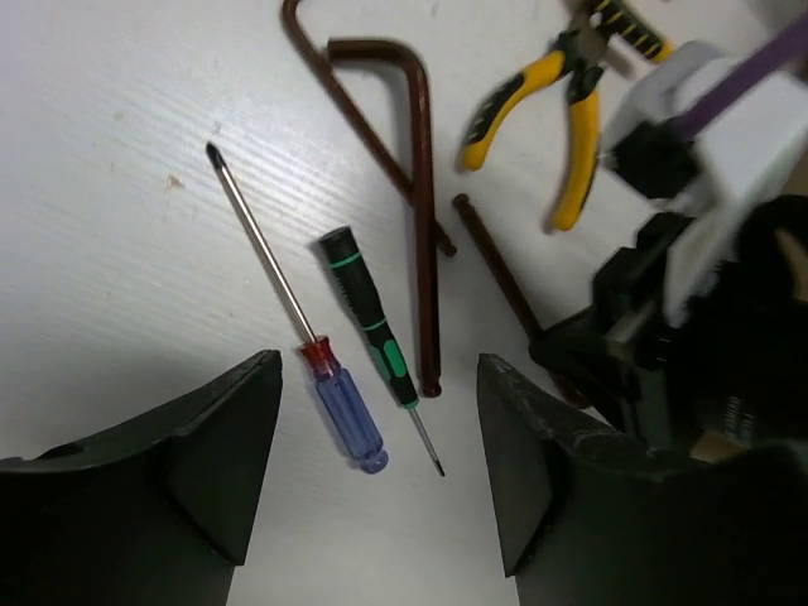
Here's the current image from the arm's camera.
**Question:** Hauling the black-and-green screwdriver seen at column 346, row 264 over to the pliers seen at column 578, row 49, which side of the black-and-green screwdriver seen at column 346, row 264 is the trailing side, left or right?
**Answer:** Left

**Question:** If the photo were cut vertically halfway between the black-and-green screwdriver seen at column 346, row 264 and the pliers seen at column 578, row 49, would the pliers seen at column 578, row 49 be on the left or right piece?
**Answer:** Right

**Question:** Reading the picture downward from its upper edge, which comes last, the hex key seen at column 316, row 62 or the black-and-green screwdriver seen at column 346, row 264?
**Answer:** The black-and-green screwdriver

